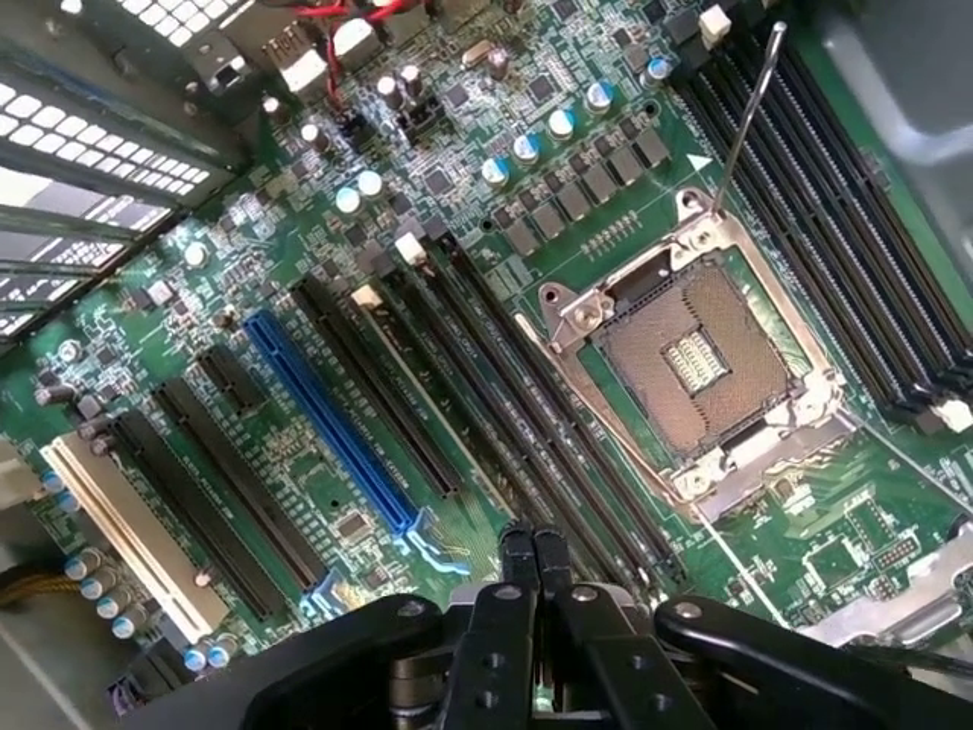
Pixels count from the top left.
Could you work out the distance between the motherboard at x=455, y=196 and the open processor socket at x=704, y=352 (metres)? 0.101 m
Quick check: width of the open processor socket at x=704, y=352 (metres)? 0.076 m
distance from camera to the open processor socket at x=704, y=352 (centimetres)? 20.7 cm
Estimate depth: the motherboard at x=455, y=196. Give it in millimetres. 203 mm
